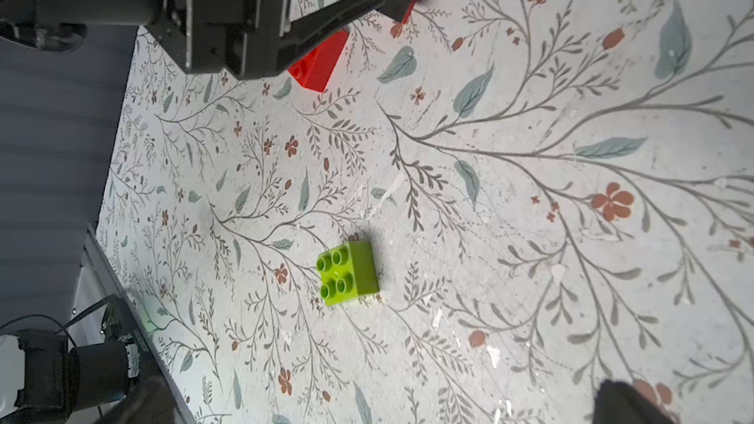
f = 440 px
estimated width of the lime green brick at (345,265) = 1.4 inches
